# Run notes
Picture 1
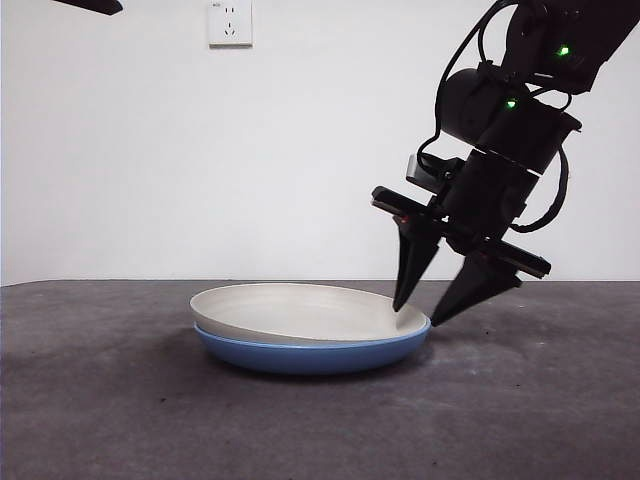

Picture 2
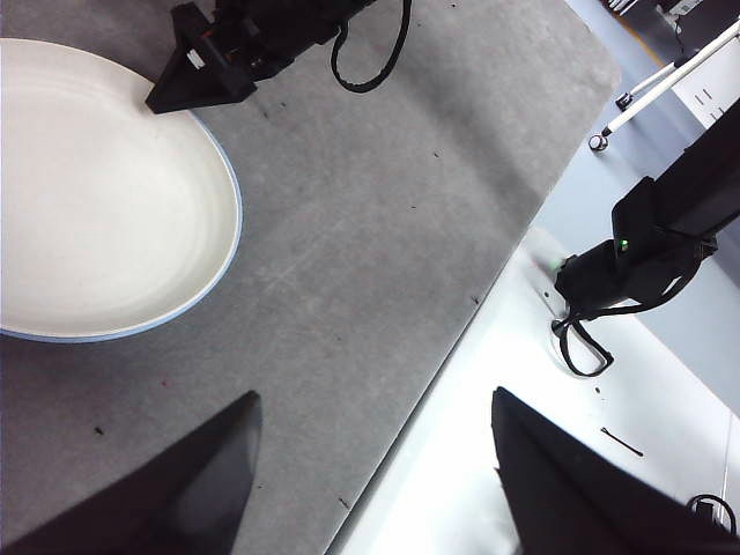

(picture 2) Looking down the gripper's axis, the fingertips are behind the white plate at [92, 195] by 230mm.
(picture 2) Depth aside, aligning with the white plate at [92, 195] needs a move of 184mm left and 2mm up.
